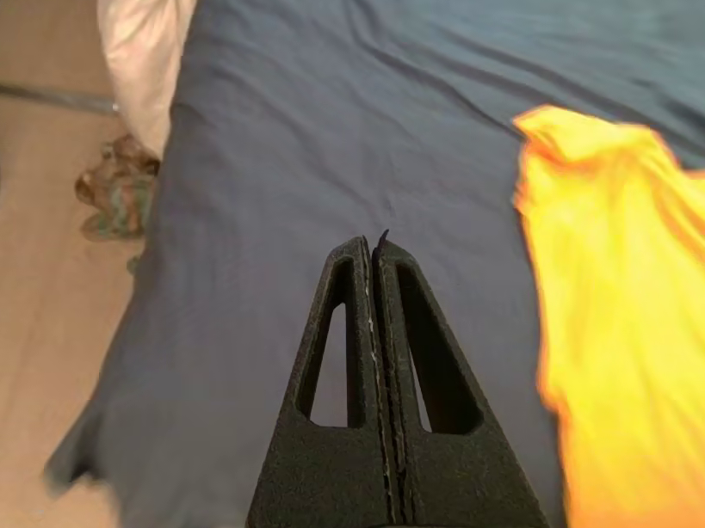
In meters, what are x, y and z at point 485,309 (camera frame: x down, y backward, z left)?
(0.038, -0.471, -0.109)

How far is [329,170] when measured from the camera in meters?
0.522

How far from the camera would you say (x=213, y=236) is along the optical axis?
453 mm

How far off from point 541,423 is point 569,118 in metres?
0.336

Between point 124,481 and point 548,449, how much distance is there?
31.5 cm

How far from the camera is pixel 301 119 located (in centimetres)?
55.3

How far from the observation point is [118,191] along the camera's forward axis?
1047 mm

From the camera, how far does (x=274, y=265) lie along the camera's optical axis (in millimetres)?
451

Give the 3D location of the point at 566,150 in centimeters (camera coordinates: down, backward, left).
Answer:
(-11.3, -57.1, -21.2)

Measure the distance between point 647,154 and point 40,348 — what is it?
905 millimetres

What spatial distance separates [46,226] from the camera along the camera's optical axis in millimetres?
1027

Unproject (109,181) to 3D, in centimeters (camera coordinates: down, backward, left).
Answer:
(-15.9, -106.8, 47.1)

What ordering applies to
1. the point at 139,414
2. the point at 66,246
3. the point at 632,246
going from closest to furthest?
the point at 139,414, the point at 632,246, the point at 66,246

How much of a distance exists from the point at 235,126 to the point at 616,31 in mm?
570

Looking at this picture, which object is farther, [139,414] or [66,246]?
[66,246]

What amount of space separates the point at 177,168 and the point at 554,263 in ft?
1.135

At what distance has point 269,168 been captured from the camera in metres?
0.507

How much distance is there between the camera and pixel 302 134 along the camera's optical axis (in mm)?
543

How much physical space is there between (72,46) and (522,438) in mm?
1344

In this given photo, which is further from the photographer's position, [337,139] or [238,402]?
[337,139]

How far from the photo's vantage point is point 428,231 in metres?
0.505

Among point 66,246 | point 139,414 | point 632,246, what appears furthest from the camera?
point 66,246

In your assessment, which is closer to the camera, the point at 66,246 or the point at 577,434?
the point at 577,434
